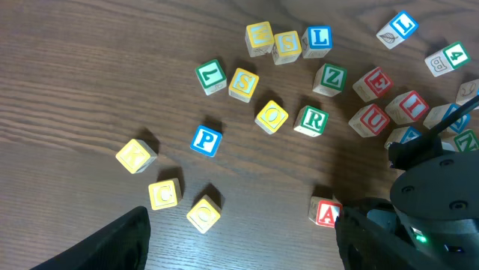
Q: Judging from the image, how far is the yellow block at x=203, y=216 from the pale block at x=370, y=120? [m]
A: I'd say 0.235 metres.
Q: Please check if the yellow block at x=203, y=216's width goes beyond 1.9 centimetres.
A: yes
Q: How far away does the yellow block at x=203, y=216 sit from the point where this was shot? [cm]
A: 28.3 centimetres from the camera.
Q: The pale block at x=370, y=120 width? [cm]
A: 4.0 centimetres, roughly.
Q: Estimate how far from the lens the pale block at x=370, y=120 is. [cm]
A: Around 30.3 centimetres.
